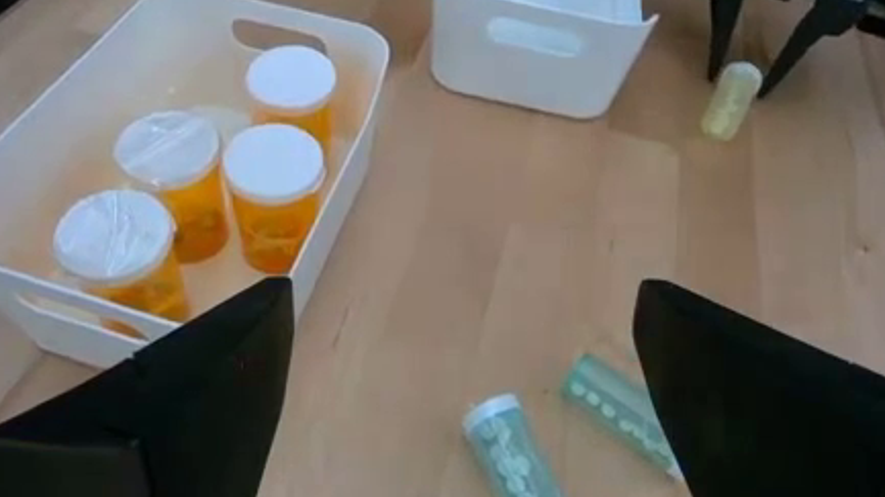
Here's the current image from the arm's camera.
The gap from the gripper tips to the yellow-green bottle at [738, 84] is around 406 millimetres.
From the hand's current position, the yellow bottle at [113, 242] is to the left.
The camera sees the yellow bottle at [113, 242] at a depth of 265 millimetres.
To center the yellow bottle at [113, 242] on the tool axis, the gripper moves 127 millimetres to the left and 49 millimetres down.
